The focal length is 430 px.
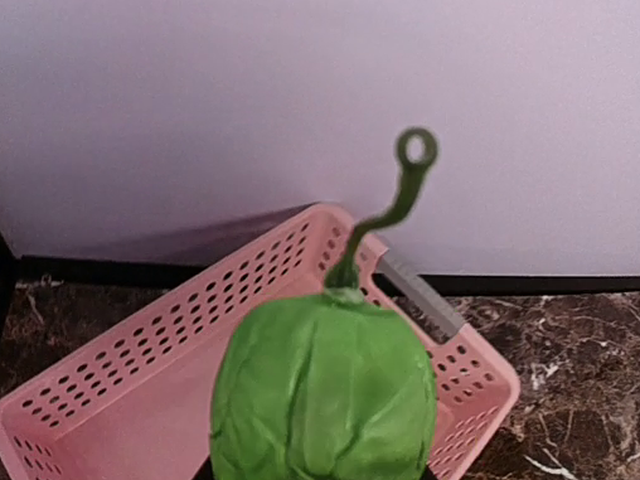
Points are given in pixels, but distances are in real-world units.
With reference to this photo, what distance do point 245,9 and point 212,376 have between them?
0.261 meters

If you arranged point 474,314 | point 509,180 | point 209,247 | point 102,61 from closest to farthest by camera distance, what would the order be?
point 102,61
point 509,180
point 209,247
point 474,314

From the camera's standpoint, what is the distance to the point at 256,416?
0.062 meters

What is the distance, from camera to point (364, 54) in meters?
0.247

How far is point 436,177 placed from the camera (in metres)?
0.335

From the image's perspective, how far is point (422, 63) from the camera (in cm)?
25.4

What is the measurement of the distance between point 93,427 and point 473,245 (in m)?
0.375

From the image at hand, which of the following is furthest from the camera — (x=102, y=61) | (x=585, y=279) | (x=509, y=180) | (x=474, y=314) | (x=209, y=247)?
(x=585, y=279)

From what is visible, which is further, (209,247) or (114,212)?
(209,247)

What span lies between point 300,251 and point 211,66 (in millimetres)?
174

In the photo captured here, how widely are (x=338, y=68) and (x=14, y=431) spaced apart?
304 mm

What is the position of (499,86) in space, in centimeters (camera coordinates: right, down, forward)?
(12.5, -10.6, 27.0)

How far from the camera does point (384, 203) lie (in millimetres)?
354

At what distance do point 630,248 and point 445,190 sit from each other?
0.317m

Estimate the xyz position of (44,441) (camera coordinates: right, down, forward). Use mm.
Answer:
(-194, 145, 241)

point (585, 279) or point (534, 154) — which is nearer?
point (534, 154)

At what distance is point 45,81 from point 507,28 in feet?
0.983

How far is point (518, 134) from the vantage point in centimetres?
30.5

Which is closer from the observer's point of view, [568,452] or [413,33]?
[413,33]

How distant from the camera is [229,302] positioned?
1.075 ft

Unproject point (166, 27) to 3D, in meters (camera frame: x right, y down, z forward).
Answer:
(-0.088, -0.123, 0.218)

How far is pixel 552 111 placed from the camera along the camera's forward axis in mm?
289

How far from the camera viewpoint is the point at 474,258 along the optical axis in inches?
16.96
